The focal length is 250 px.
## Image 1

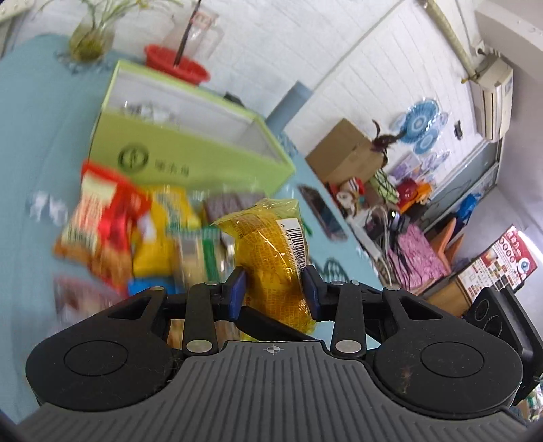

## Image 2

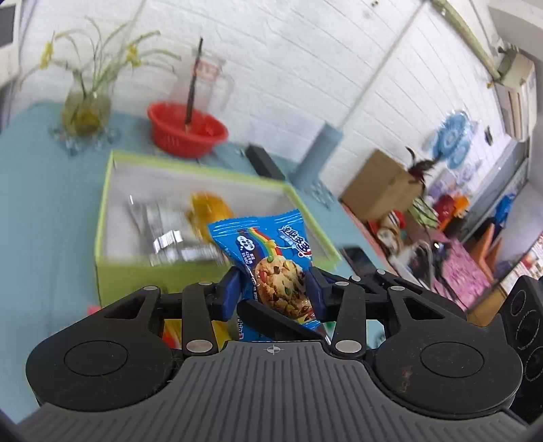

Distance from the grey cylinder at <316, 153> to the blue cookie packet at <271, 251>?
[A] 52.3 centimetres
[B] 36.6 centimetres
A

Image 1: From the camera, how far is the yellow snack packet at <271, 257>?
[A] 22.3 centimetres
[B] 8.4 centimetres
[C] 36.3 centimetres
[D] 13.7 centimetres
D

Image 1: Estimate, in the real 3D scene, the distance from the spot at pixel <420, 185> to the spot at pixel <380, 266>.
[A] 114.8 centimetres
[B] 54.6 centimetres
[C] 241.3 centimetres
A

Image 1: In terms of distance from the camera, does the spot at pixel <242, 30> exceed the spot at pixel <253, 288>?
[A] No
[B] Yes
B

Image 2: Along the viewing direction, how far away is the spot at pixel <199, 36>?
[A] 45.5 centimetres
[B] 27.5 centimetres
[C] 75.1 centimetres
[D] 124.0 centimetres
A

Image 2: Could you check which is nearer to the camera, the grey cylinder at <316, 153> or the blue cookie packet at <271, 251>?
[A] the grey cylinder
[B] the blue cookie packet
B

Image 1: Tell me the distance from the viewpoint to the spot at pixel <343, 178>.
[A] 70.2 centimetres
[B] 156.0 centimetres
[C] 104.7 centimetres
C

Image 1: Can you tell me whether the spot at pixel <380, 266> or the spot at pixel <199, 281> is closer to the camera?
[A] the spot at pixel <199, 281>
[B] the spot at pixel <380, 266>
A

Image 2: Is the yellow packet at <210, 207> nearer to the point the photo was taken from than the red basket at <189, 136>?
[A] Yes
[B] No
A

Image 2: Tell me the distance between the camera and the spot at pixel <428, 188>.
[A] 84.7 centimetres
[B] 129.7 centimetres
B

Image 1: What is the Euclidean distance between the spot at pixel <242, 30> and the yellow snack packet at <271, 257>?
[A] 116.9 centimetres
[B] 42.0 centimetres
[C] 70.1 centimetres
C

